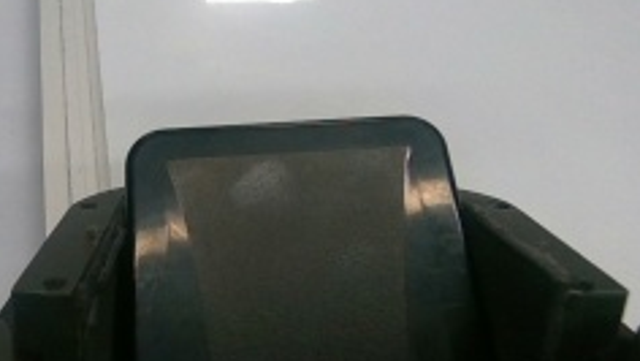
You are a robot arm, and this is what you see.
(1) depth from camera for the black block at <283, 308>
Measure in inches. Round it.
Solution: 3in
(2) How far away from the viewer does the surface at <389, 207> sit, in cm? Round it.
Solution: 8cm
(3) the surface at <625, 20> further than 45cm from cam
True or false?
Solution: false
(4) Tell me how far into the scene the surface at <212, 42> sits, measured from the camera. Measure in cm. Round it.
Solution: 20cm
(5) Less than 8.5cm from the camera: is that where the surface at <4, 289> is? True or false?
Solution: false
